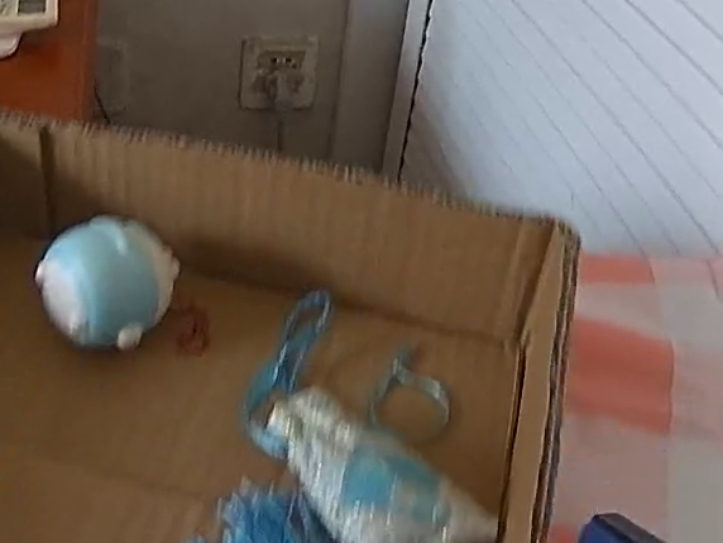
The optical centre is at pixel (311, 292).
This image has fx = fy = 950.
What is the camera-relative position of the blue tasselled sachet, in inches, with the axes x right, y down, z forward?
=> (1.0, 2.2, 10.8)
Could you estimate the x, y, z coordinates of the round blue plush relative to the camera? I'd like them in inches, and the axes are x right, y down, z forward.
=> (-2.6, 0.0, 12.9)
